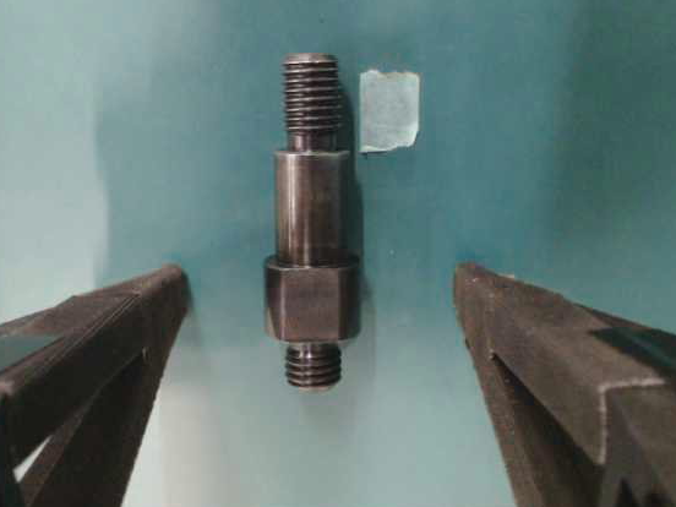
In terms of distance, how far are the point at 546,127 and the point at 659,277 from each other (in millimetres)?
39

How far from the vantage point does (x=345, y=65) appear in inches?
5.84

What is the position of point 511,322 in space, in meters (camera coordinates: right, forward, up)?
(0.027, 0.124, -0.011)

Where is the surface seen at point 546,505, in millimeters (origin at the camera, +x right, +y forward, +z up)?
(30, 115, -36)

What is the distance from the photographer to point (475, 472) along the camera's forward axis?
0.171 m

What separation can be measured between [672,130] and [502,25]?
1.53 inches

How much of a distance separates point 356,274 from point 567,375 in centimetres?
5.7

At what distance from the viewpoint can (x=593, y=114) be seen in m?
0.152

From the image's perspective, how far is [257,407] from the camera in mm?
166

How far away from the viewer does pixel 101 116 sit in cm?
15.0

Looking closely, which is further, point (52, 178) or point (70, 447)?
point (52, 178)

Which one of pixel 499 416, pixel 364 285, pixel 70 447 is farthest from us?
pixel 364 285

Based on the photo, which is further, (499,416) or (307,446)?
(307,446)

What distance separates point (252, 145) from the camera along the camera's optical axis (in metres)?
0.152

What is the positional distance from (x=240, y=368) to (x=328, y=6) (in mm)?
73

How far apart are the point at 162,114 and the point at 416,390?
7.5cm

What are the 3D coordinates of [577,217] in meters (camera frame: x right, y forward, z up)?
(0.047, 0.157, 0.007)

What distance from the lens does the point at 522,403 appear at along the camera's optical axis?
12.9cm

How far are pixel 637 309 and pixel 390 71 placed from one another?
0.228ft

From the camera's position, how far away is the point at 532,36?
14.8cm

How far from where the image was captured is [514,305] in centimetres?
12.6

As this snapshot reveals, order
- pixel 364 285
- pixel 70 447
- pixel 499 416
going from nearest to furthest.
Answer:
pixel 70 447
pixel 499 416
pixel 364 285

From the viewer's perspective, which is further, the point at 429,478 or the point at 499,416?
the point at 429,478
